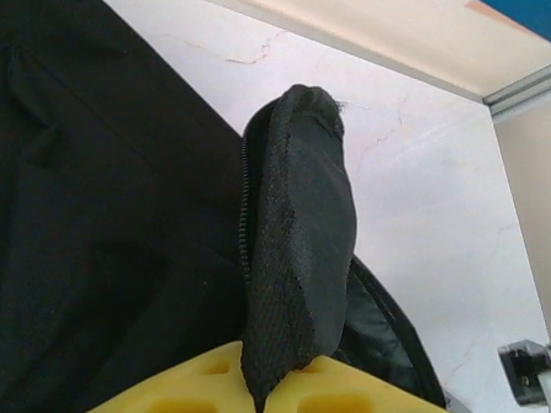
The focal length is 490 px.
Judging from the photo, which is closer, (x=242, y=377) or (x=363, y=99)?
(x=242, y=377)

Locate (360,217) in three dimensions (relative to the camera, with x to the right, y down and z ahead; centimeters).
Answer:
(9.4, 1.2, 54.6)

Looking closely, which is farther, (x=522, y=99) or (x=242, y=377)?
(x=522, y=99)

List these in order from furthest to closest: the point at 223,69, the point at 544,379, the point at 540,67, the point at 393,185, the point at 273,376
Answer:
1. the point at 540,67
2. the point at 393,185
3. the point at 223,69
4. the point at 544,379
5. the point at 273,376

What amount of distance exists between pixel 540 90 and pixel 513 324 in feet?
1.27

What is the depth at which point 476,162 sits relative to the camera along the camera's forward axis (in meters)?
0.73

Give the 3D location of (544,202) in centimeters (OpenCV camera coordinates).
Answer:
(43.0, -0.6, 78.9)

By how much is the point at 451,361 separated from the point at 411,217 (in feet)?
0.56

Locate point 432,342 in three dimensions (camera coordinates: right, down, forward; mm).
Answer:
(175, 151, 555)

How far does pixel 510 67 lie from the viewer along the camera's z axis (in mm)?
766

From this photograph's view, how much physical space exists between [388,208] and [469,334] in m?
0.18

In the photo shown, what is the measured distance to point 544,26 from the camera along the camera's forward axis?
671mm

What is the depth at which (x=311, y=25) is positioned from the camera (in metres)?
0.60

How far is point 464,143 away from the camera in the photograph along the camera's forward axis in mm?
732

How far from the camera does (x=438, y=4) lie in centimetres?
60.2

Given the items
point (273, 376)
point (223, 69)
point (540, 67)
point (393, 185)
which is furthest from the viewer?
point (540, 67)

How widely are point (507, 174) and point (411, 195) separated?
0.32 meters

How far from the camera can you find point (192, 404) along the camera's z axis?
0.07 metres

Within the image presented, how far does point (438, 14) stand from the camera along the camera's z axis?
0.62 metres

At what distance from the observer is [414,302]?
558 mm

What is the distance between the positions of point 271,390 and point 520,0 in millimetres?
684

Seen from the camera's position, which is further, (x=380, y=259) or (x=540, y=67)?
(x=540, y=67)

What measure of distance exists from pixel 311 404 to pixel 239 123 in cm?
42.6
